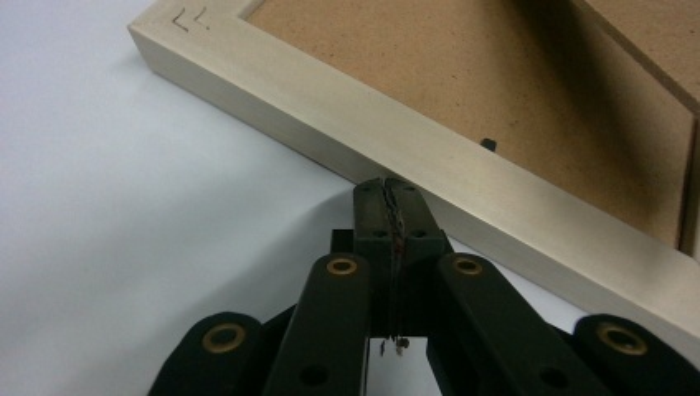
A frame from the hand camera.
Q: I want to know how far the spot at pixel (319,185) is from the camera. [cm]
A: 15.4 cm
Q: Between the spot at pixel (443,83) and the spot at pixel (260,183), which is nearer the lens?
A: the spot at pixel (260,183)
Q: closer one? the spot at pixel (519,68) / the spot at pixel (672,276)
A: the spot at pixel (672,276)
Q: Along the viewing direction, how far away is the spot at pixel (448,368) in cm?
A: 7.1 cm
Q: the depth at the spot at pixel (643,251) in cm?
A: 12.1 cm
